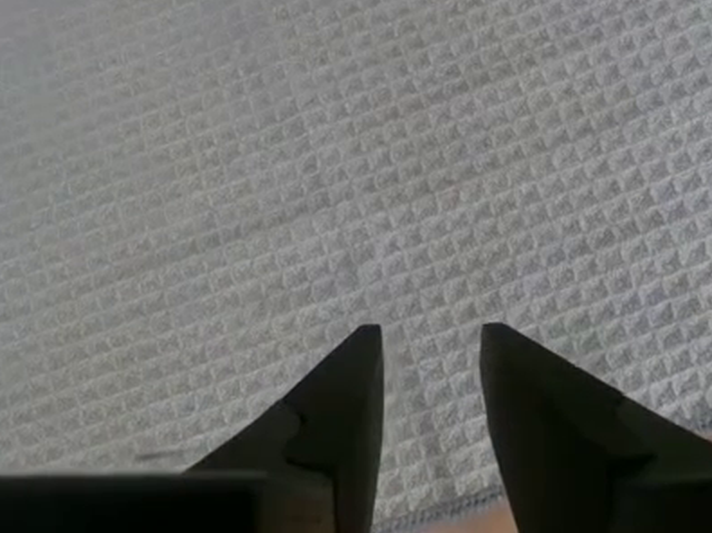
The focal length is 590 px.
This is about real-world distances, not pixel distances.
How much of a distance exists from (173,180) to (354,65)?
0.071 metres

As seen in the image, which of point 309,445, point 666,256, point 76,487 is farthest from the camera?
point 666,256

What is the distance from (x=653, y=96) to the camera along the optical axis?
0.571 ft

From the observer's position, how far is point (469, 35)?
7.33 inches

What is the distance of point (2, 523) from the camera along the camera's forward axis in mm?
37

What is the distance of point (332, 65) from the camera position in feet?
0.632

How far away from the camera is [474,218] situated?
17.9cm

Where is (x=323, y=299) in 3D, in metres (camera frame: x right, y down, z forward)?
(-0.010, 0.010, 0.183)

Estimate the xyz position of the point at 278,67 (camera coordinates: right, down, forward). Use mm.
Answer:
(-26, -67, 196)

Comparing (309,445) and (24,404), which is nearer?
(309,445)

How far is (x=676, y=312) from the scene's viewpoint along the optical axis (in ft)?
0.543

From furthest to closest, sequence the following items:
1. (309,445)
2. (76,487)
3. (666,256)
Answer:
1. (666,256)
2. (309,445)
3. (76,487)

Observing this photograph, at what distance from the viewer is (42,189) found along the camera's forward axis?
20.4 centimetres

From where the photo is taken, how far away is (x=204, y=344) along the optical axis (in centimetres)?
18.8

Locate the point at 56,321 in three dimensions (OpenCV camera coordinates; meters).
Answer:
(-0.098, 0.018, 0.197)

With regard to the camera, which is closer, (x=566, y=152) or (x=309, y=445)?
(x=309, y=445)

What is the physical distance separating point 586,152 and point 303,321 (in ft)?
0.332

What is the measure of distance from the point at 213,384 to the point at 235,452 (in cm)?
12.8

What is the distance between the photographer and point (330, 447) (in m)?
0.064

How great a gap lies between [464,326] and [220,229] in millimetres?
83

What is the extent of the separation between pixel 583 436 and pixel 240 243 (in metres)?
0.142

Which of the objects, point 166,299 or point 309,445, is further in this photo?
point 166,299
